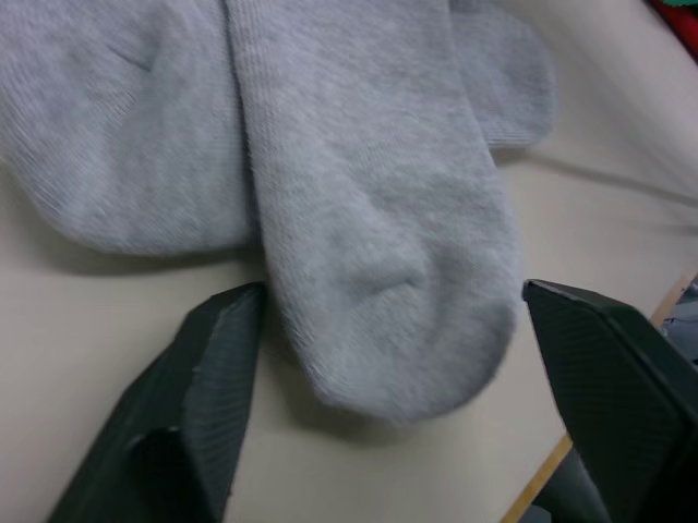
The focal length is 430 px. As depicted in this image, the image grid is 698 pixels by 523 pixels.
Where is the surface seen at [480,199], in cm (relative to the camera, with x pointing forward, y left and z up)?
(11.8, -3.6, 1.7)

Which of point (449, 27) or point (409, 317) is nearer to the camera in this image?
point (409, 317)

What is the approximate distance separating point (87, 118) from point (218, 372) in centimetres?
5.6

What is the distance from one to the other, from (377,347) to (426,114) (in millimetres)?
74

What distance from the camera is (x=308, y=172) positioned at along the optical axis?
9.6 centimetres

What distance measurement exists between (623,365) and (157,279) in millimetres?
85

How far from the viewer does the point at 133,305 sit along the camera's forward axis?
0.278 feet

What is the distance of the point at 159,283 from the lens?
0.09 m

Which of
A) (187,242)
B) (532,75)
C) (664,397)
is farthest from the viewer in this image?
(532,75)

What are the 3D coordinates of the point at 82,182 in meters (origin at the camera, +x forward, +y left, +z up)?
(0.078, 0.049, 0.014)

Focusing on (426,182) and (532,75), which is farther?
(532,75)

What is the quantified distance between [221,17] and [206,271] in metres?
0.06

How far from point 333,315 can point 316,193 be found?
27mm

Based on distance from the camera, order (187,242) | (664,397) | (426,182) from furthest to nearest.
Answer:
(426,182), (187,242), (664,397)

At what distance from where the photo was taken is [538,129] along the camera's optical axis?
0.16m

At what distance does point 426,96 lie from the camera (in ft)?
0.44

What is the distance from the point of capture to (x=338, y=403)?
0.09 metres

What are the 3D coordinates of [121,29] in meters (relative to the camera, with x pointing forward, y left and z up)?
(0.088, 0.047, 0.048)

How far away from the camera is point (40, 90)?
0.258ft

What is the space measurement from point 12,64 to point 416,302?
0.09 m

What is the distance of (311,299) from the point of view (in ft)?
0.29

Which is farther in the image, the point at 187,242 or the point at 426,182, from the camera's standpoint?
the point at 426,182

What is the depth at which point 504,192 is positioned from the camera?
122 mm
